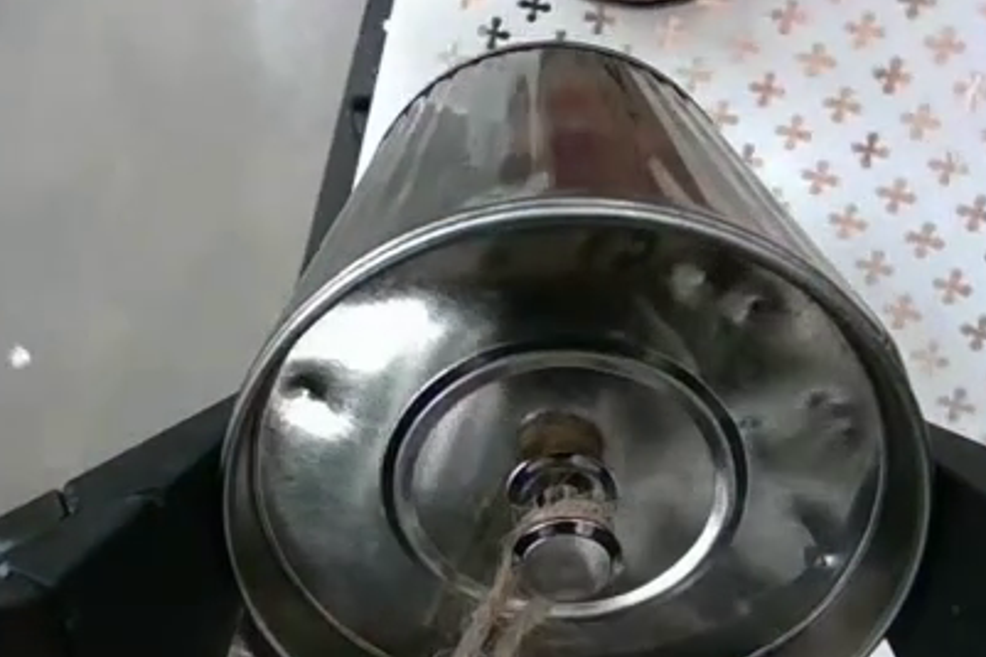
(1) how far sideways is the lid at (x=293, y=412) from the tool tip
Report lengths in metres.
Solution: left: 0.029 m
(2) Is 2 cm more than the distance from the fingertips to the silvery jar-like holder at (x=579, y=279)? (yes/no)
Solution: no
